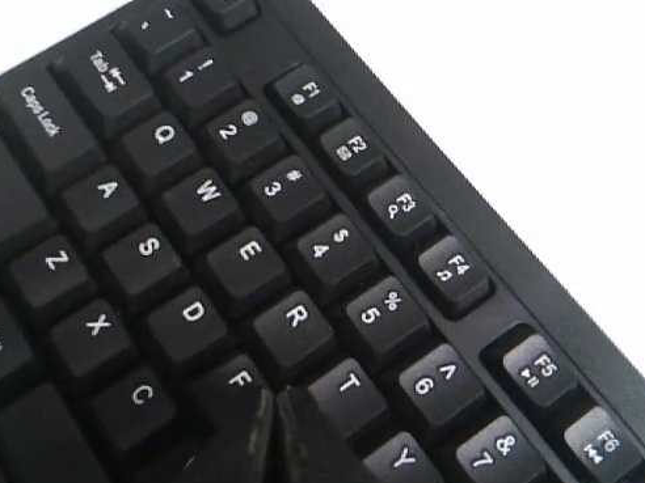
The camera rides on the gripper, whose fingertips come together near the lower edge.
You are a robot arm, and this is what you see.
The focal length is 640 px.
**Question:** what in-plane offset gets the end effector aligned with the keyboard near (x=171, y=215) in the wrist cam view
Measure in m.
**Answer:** left by 0.023 m, up by 0.037 m

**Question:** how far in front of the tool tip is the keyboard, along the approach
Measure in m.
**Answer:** 0.048 m

